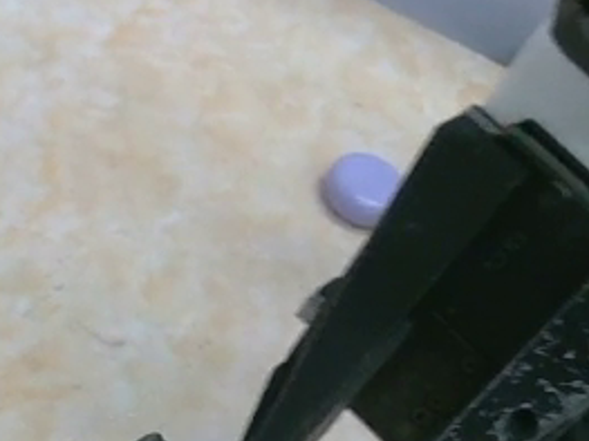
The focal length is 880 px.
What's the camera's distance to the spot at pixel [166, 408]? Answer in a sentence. The depth is 413 millimeters.
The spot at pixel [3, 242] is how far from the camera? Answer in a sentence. It's roughly 442 millimeters from the lens.
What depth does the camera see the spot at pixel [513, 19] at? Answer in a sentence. Its depth is about 709 millimeters.
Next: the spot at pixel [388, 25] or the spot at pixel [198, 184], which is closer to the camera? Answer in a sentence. That's the spot at pixel [198, 184].
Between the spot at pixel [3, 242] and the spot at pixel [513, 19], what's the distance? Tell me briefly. Around 447 millimeters.
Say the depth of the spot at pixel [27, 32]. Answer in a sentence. It's 535 millimeters away.
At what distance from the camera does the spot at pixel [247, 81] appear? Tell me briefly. Depth: 571 millimeters.
